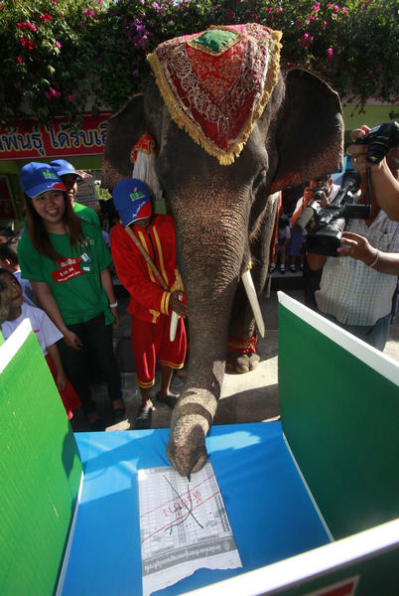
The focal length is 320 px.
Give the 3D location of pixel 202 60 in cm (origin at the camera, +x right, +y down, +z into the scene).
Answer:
(2, -119, 161)

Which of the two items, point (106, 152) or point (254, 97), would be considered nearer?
point (254, 97)

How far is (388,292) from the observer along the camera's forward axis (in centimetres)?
168

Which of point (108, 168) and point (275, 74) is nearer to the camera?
point (275, 74)

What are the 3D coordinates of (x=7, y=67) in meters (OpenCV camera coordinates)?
(-1.95, -2.35, 3.27)

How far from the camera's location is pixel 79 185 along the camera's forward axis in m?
3.58

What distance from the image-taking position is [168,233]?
1969 millimetres

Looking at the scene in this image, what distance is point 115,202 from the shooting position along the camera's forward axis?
5.86ft

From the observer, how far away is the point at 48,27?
10.5 feet

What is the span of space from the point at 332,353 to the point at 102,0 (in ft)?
14.4

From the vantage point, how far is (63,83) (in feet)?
11.6

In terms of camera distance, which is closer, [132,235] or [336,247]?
[336,247]

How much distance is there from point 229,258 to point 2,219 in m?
5.82

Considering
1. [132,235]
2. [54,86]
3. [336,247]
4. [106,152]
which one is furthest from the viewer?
[54,86]

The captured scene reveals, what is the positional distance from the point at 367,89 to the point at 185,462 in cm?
455

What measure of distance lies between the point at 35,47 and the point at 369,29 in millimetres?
3511

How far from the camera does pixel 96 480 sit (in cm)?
128

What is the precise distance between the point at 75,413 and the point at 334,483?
2019mm

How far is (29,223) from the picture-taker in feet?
6.11

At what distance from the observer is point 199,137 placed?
1.58 meters

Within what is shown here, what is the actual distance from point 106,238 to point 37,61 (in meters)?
1.97

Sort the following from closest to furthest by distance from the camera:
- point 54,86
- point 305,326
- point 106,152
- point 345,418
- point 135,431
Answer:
point 345,418 → point 305,326 → point 135,431 → point 106,152 → point 54,86

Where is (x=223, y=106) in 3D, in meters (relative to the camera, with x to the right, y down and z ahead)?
(0.12, -0.94, 1.58)
